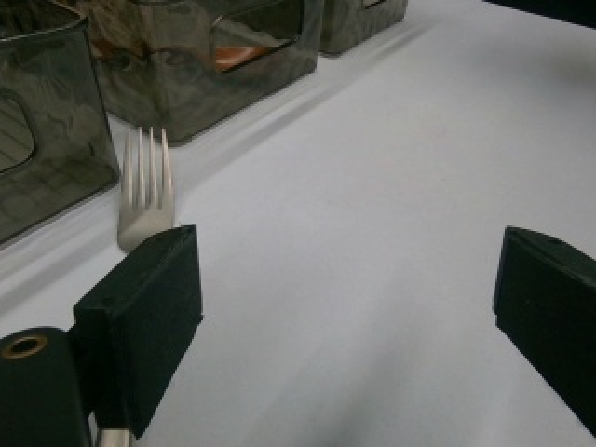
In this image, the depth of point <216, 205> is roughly 204 millimeters.
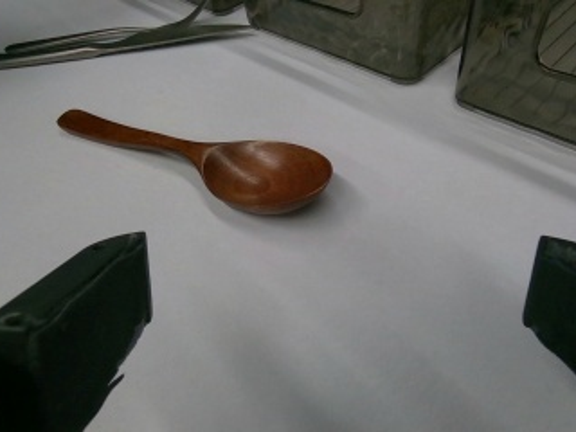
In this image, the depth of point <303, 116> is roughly 210 millimeters.
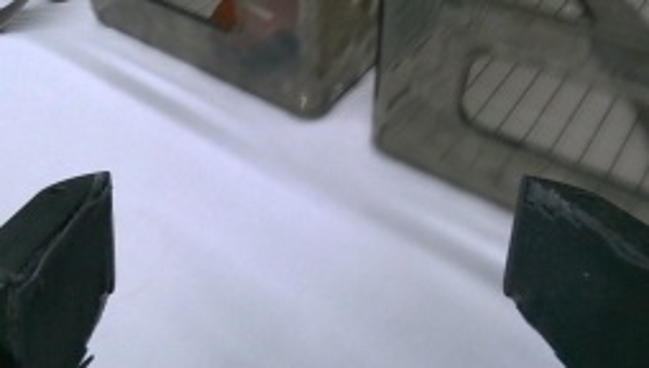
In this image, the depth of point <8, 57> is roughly 262 millimeters.
